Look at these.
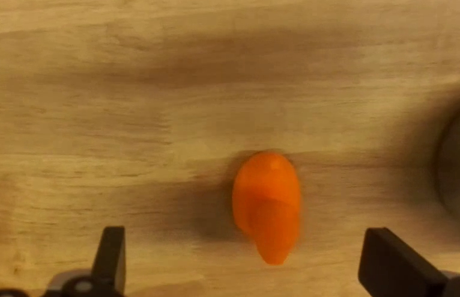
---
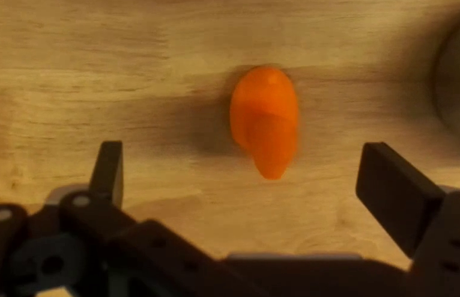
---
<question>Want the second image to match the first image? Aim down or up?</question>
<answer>up</answer>
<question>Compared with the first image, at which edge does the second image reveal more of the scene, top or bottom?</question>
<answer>bottom</answer>
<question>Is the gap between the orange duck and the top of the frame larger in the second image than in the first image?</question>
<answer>no</answer>
